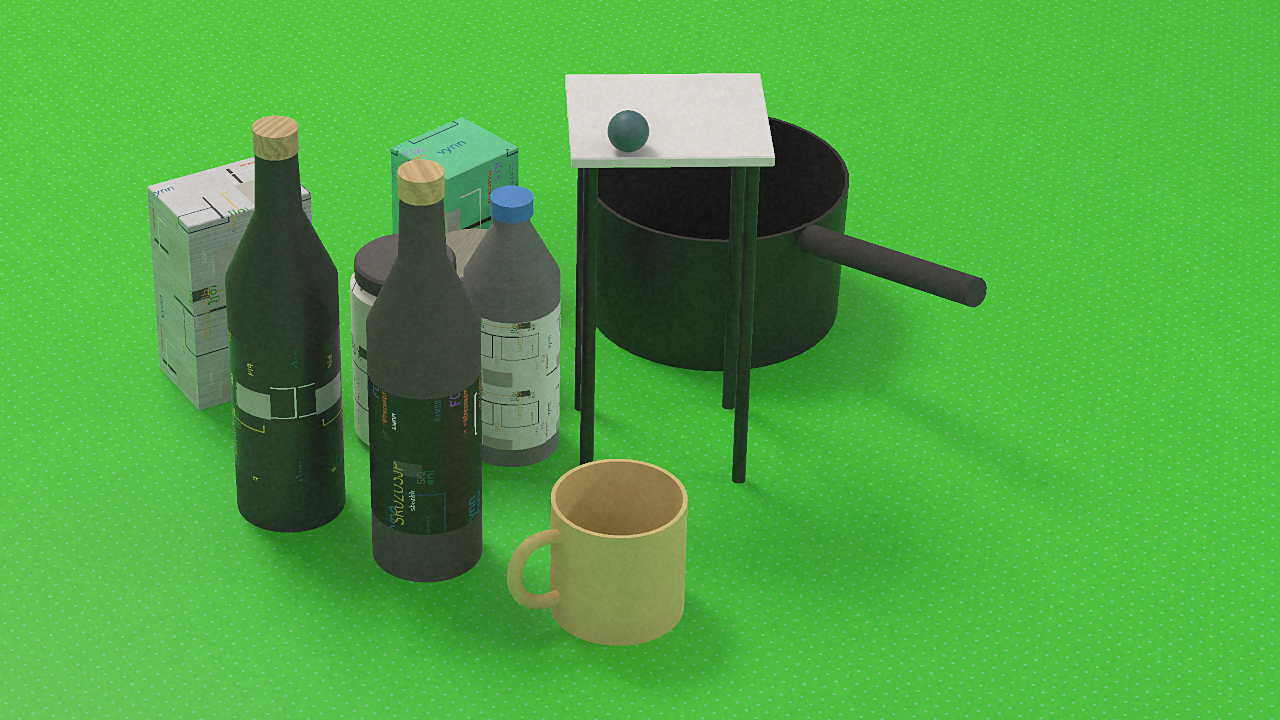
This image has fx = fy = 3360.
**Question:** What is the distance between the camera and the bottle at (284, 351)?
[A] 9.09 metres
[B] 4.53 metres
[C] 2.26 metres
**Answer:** C

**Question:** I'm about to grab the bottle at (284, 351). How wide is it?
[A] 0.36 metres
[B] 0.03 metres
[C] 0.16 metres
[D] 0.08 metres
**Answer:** D

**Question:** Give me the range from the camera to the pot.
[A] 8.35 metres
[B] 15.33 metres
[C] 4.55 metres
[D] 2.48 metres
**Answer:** D

